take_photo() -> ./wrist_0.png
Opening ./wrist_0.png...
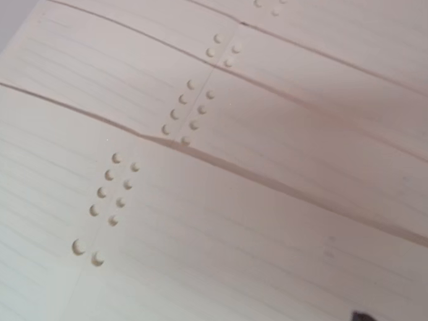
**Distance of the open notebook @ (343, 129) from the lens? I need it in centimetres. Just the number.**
23.3

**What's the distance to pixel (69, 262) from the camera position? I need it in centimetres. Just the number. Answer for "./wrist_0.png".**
22.6

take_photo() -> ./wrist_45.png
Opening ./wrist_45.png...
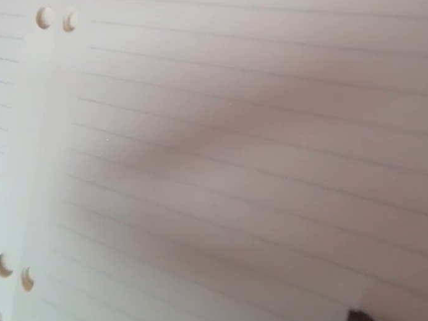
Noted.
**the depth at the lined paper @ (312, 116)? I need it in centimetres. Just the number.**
11.5

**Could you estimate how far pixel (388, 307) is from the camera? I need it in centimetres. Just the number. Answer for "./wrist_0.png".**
20.9

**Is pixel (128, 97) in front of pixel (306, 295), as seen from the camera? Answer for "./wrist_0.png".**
nope

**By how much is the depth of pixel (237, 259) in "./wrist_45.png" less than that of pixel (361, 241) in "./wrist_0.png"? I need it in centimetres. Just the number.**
9.2

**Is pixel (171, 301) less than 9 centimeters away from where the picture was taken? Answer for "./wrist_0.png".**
nope

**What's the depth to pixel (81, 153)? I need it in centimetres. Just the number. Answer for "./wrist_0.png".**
24.2

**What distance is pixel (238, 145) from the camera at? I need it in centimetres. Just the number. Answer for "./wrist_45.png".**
12.2

